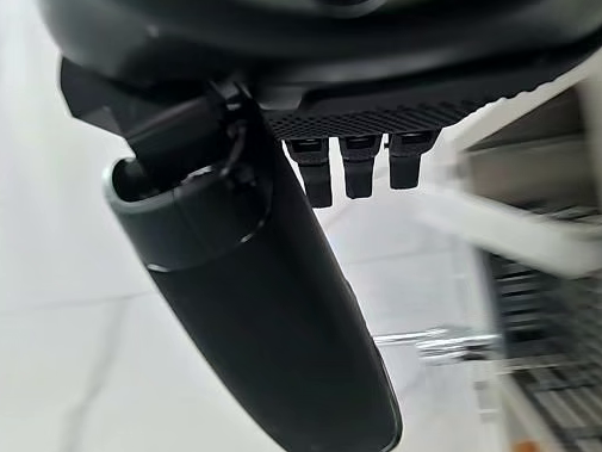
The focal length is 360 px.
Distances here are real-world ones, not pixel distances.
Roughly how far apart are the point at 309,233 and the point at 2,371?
93.4cm

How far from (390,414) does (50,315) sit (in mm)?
807

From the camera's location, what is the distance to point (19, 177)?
0.697 m

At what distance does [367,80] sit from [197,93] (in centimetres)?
2.4

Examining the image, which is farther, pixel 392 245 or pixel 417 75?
pixel 392 245

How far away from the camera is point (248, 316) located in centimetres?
6.0

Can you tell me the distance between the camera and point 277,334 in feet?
0.204

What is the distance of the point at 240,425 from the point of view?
0.657m

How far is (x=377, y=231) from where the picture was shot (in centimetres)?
61.4

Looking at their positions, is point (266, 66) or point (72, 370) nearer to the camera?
point (266, 66)

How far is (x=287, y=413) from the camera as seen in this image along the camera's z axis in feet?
0.231

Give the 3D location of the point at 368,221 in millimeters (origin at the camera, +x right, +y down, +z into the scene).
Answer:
(118, -8, 615)

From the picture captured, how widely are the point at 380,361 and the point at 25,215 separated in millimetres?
823

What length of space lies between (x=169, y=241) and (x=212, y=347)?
21 mm

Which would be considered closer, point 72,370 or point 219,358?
point 219,358

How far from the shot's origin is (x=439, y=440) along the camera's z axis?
0.608 meters

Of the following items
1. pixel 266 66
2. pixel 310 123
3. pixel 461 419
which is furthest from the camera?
pixel 461 419

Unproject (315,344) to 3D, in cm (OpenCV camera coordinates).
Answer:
(0.3, 2.1, 6.4)

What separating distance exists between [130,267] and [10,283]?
256 mm

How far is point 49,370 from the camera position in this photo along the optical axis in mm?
709

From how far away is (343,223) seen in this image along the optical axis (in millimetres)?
624

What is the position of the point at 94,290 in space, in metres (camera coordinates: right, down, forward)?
(-0.384, 0.121, 0.682)

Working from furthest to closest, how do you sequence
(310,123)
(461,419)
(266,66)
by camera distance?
(461,419) → (310,123) → (266,66)
